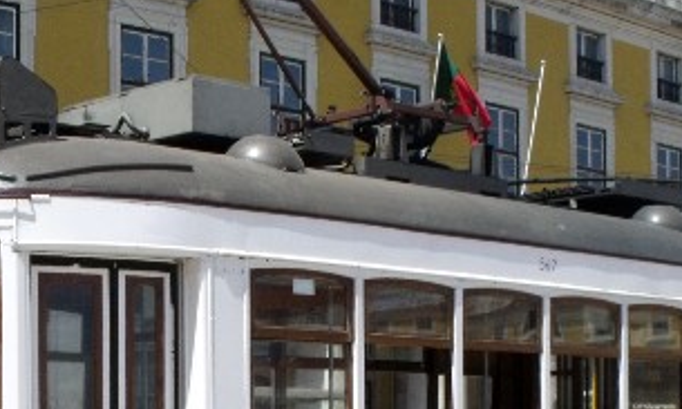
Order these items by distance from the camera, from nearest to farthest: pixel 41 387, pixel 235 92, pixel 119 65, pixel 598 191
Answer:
pixel 41 387 < pixel 235 92 < pixel 598 191 < pixel 119 65

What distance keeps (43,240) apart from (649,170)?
34.1 m

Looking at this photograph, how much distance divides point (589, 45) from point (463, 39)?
4.72 metres

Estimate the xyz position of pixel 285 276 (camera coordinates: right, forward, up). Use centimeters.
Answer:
(-28, 869, -36)

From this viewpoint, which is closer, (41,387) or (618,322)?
(41,387)

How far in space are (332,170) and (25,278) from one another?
2.75m

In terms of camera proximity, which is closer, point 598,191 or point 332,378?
point 332,378

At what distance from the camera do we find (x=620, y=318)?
10.9 metres

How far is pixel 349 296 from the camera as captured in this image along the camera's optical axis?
29.4ft

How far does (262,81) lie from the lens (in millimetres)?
31852

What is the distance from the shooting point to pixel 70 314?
7.95 m

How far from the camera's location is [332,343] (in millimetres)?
8874

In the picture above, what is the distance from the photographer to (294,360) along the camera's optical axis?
8.73 meters

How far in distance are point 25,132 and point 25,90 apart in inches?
9.3

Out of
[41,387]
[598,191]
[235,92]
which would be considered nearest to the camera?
[41,387]

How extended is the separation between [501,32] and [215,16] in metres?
8.36

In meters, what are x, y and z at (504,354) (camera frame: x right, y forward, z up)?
(0.93, 9.96, -0.86)

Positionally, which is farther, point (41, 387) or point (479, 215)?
point (479, 215)

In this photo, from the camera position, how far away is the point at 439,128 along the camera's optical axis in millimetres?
11098

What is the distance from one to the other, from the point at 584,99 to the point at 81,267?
32.0 m

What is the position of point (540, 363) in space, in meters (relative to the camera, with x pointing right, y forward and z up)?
(1.15, 10.16, -0.93)

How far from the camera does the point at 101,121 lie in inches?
385

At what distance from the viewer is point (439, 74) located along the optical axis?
15793mm
